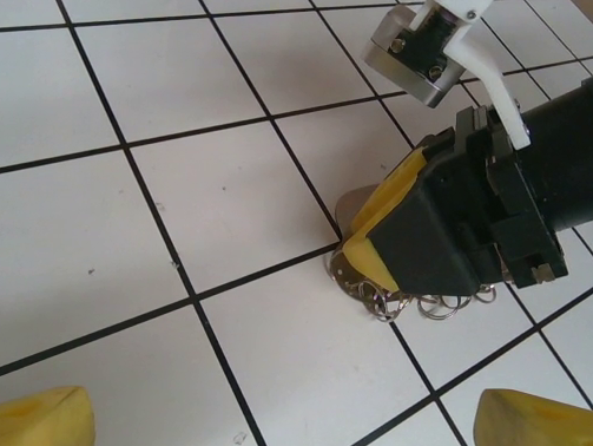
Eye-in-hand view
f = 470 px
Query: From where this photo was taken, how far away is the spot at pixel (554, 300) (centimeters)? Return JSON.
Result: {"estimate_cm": 32.5}
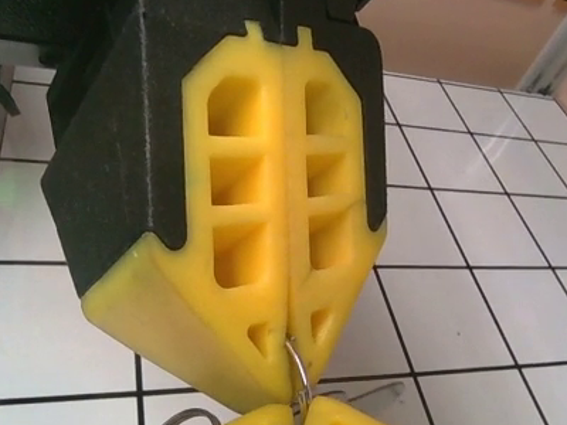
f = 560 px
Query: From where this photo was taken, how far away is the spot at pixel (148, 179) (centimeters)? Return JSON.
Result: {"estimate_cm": 8.1}
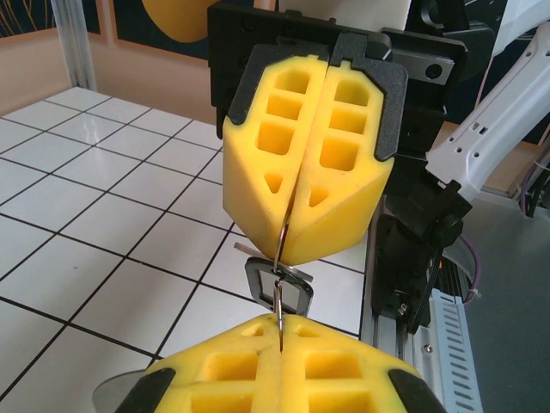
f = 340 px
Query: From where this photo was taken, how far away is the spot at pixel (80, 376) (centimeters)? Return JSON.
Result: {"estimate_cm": 31.0}
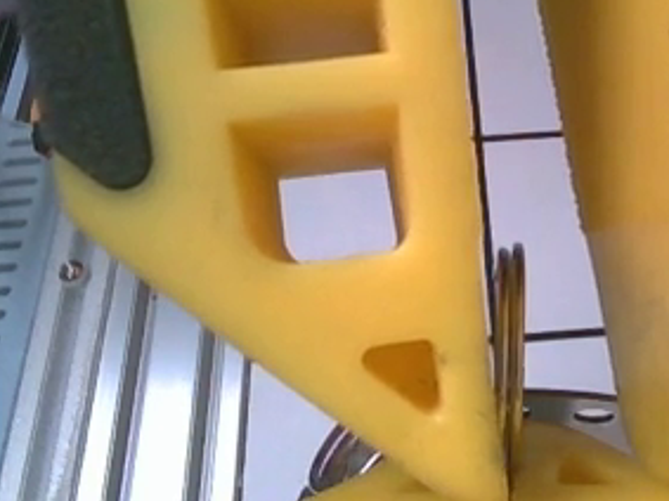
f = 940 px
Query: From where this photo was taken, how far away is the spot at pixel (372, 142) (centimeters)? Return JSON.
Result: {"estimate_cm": 6.9}
